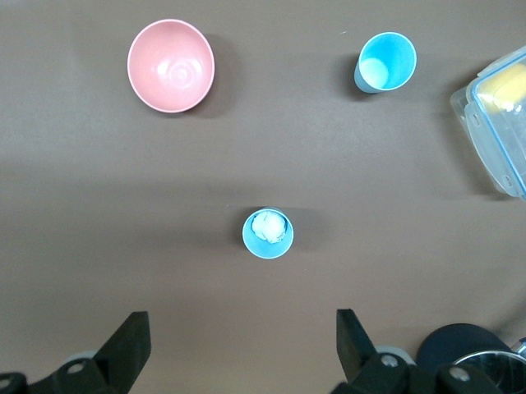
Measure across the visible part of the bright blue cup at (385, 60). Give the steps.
Actual size ≈ 8.7 cm
Opposite edges: (385, 32), (385, 90)
Size in the image = 90 − 32 = 58 px
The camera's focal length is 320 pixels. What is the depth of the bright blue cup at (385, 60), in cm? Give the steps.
Distance = focal length × actual size ÷ size in the image = 320 × 8.7 ÷ 58 = 48.0 cm
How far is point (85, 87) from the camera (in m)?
0.537
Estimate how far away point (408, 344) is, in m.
0.568
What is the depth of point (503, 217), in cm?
52.0
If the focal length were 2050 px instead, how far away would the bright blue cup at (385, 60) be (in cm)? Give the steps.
Distance = focal length × actual size ÷ size in the image = 2050 × 8.7 ÷ 58 = 307.5 cm
